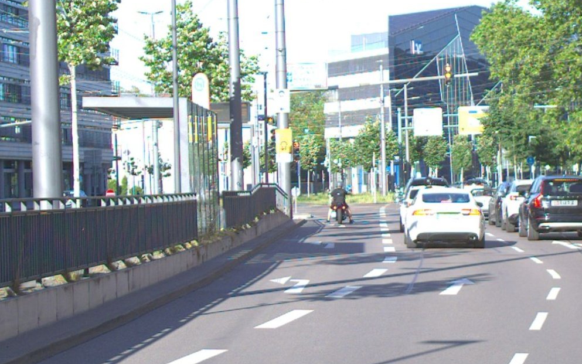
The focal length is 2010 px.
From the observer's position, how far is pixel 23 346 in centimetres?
1901

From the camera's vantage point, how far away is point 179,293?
90.3ft

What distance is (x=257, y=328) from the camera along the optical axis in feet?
75.6

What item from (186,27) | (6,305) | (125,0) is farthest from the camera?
(186,27)

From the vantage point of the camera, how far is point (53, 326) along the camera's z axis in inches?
810

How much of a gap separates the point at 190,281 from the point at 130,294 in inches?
213

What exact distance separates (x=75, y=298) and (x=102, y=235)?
2.72 m

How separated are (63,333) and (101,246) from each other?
3.46m

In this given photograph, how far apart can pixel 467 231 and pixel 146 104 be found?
1236 centimetres

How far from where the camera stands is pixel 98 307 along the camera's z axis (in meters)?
23.1

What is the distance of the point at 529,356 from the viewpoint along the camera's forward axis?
19276mm

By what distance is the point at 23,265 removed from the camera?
19.8 meters

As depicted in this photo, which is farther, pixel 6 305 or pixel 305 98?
pixel 305 98

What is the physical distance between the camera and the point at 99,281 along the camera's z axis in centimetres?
2383

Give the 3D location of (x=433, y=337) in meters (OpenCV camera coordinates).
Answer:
(1.53, 1.66, 21.49)

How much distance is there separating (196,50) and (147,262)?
22.6 meters

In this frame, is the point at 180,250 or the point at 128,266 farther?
the point at 180,250

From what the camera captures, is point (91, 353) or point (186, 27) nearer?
point (91, 353)

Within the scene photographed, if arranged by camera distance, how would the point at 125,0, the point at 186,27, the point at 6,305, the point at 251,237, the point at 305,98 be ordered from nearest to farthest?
1. the point at 6,305
2. the point at 125,0
3. the point at 251,237
4. the point at 186,27
5. the point at 305,98

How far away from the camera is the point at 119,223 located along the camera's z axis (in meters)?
25.5

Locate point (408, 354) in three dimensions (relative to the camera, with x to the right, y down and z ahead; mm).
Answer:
(1143, 1666, 19417)

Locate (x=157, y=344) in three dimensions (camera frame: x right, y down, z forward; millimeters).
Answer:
(-1382, 1671, 20731)

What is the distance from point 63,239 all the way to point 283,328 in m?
2.86
